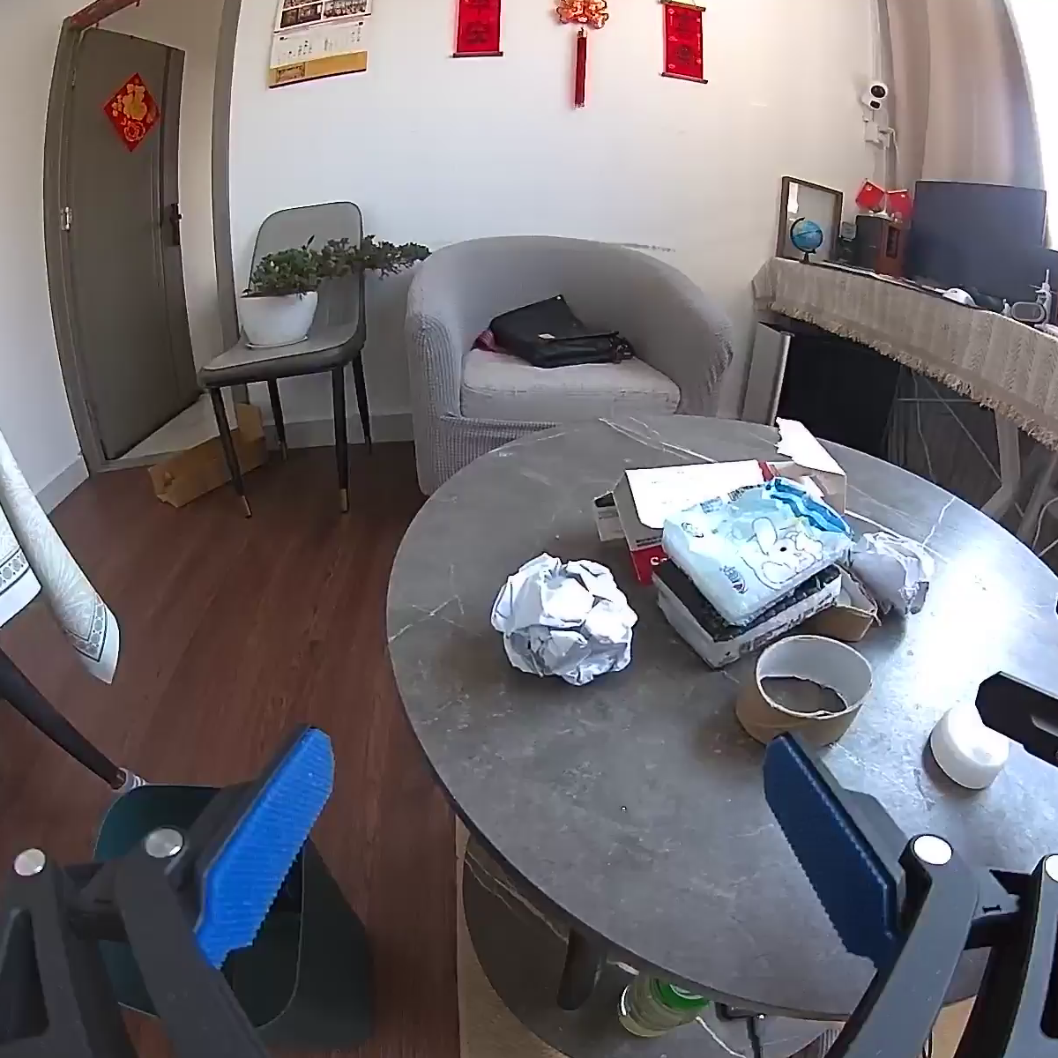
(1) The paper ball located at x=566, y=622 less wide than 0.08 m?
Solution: yes
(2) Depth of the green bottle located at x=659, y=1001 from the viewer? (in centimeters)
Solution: 28.7 cm
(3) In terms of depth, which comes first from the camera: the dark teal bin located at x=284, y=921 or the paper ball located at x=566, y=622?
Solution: the paper ball
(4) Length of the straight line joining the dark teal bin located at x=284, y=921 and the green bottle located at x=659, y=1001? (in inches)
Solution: 19.5 in
